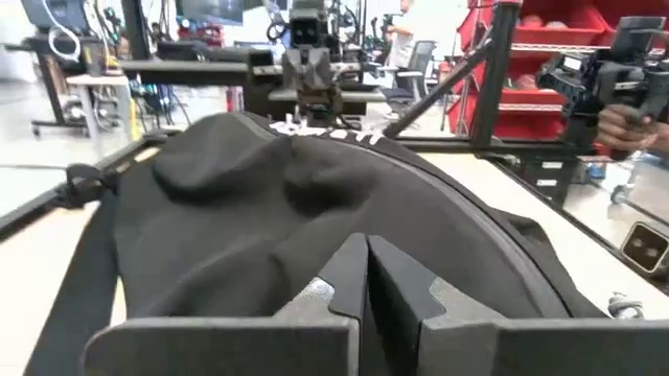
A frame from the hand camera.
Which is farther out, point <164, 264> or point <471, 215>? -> Looks like point <164, 264>.
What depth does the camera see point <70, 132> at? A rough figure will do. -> 156 inches from the camera.
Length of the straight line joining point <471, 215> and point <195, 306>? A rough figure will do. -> ~7 inches
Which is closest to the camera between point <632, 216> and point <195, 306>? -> Point <195, 306>.
